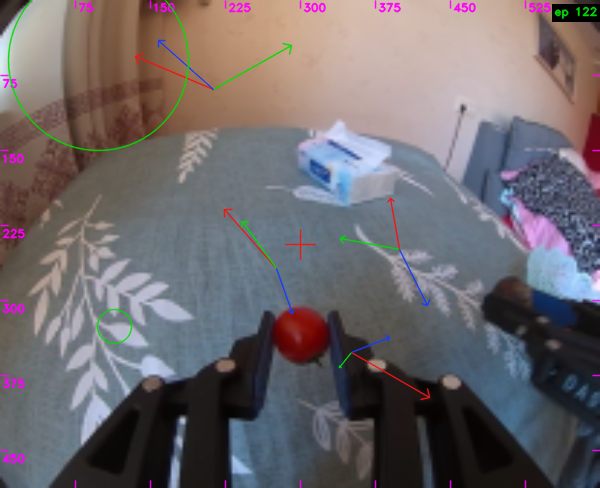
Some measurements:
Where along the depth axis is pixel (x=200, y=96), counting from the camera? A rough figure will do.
~84 centimeters
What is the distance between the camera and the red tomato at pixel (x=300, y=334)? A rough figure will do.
~10 centimeters
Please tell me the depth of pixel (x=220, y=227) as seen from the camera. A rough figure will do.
~26 centimeters
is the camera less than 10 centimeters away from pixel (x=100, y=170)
no
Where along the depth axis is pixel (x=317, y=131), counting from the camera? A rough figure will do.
~46 centimeters
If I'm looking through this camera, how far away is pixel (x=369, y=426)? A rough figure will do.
~12 centimeters
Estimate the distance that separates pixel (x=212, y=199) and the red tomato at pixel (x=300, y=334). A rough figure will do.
~24 centimeters
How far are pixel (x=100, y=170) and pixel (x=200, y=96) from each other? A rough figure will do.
~70 centimeters
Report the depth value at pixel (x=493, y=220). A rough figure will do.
~33 centimeters
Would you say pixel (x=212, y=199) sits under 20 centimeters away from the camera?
no
